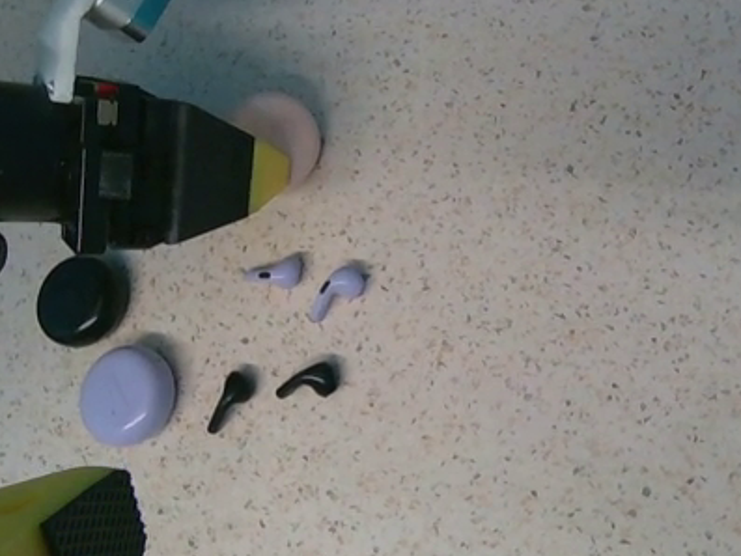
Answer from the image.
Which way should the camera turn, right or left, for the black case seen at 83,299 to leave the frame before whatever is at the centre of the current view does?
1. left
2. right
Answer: 2.
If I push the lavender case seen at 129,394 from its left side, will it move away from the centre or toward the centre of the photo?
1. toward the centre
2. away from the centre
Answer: 1.
